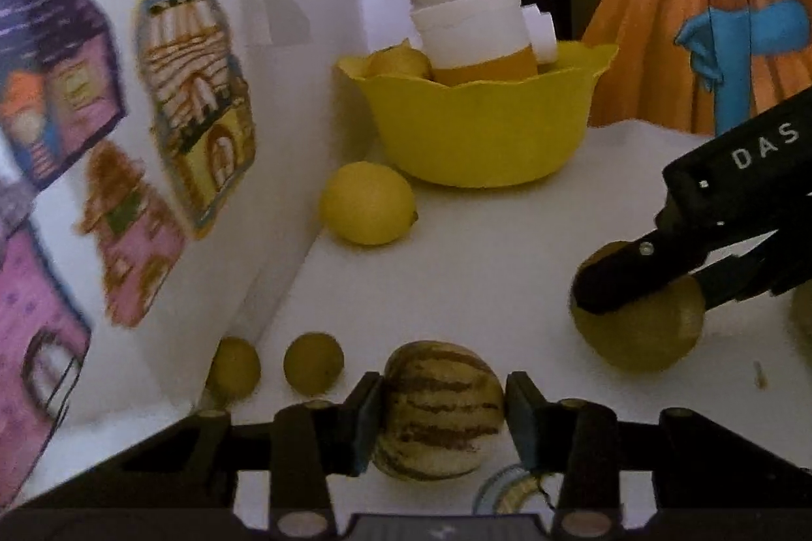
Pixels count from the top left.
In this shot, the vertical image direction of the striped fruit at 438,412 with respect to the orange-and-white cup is down.
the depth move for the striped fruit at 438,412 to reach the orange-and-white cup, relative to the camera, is farther
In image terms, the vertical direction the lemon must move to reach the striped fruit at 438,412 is down.
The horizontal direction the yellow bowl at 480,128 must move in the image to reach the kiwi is right.
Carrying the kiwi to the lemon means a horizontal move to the left in the frame.
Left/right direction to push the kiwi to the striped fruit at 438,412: left.
